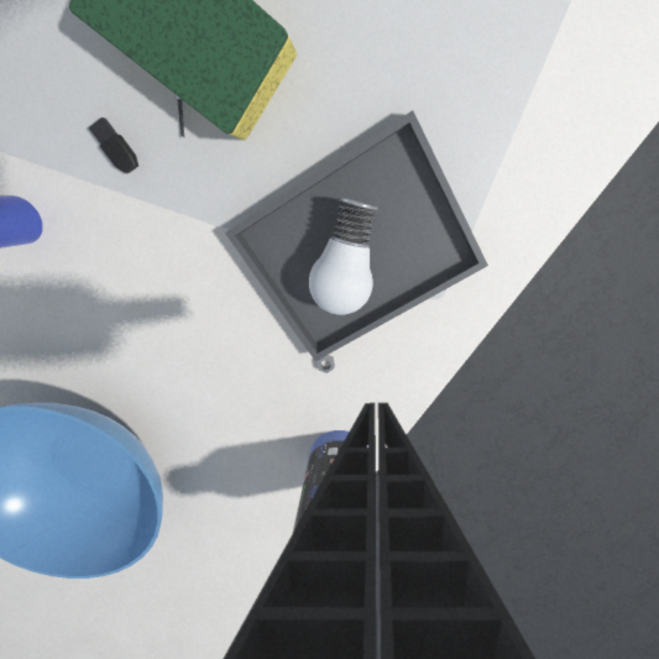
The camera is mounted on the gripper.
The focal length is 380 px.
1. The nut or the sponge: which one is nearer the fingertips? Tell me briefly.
Pretty sure it's the nut.
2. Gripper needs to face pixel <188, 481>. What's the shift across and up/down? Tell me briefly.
Move 17.1 centimetres left and 18.1 centimetres down.
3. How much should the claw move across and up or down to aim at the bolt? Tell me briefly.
Move the gripper 12.5 centimetres left and 11.5 centimetres up.
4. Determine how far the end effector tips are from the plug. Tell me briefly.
That's about 25.0 centimetres.
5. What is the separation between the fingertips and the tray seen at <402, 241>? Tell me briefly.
Around 16.8 centimetres, I'd say.
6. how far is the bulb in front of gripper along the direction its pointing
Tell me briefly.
12.5 centimetres from the fingertips.
